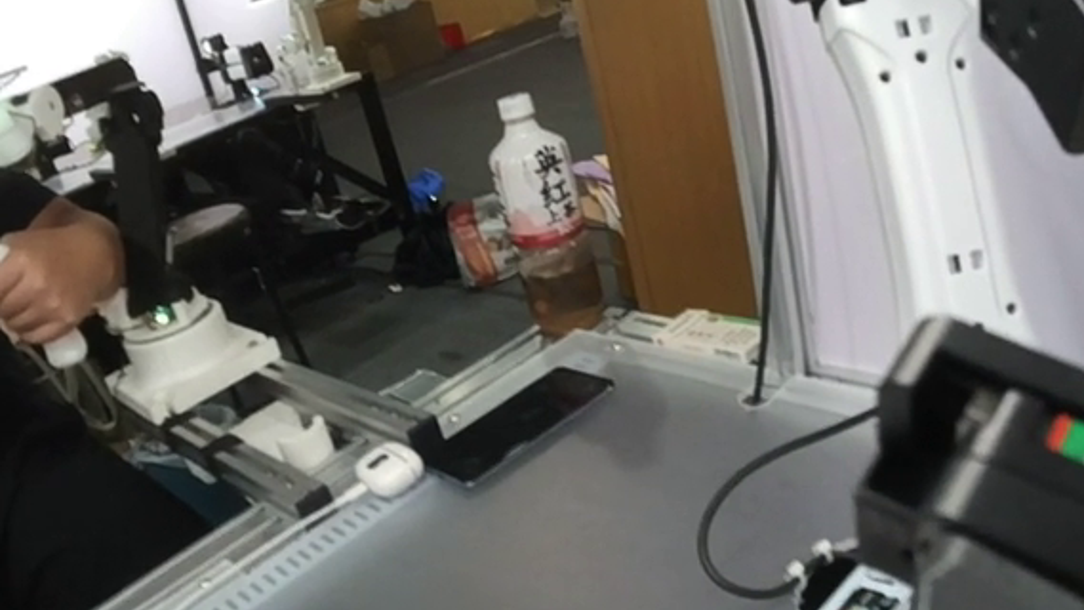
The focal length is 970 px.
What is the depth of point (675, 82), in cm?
144.4
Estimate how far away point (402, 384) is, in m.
2.69
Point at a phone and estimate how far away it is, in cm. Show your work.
Location: (492, 441)
Endpoints: (431, 470), (609, 379)
Apparent size = sqrt((609 - 431)^2 + (470 - 379)^2) = 200 px
Real size ≈ 17.0 cm
Distance = focal length * real size / apparent size = 970 * 17.0 / 200 = 82.5 cm
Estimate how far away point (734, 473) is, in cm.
62.5
